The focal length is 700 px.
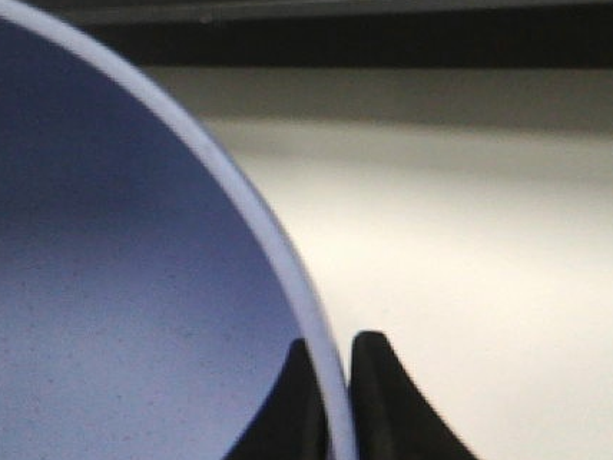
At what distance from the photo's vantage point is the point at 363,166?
337 millimetres

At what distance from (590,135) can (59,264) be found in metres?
0.21

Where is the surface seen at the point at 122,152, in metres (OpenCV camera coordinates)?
(-0.036, -0.015, 0.138)

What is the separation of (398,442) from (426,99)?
252 mm

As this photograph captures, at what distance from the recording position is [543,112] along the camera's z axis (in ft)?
0.94

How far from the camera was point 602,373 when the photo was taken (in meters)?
0.29

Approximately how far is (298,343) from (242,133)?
0.27 meters

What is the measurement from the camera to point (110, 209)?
0.15 meters

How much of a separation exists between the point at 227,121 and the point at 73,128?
0.797 feet

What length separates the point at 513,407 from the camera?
1.037 ft

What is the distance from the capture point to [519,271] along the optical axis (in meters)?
0.30

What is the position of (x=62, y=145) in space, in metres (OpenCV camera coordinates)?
(-0.048, -0.017, 0.140)

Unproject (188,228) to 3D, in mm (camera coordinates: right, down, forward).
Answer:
(-24, 0, 142)

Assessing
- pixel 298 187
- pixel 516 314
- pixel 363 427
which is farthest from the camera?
pixel 298 187

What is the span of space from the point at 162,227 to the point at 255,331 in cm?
2.8

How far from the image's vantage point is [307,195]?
357mm

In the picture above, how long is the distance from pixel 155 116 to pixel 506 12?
0.456 ft

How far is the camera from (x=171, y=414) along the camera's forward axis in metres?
0.15

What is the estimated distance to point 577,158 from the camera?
0.28 meters

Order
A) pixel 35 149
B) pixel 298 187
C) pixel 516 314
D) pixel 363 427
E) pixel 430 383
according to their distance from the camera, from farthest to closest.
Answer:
pixel 298 187 → pixel 430 383 → pixel 516 314 → pixel 35 149 → pixel 363 427

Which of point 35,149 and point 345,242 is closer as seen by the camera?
point 35,149

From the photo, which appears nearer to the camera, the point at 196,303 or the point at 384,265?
the point at 196,303

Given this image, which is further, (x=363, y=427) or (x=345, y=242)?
(x=345, y=242)
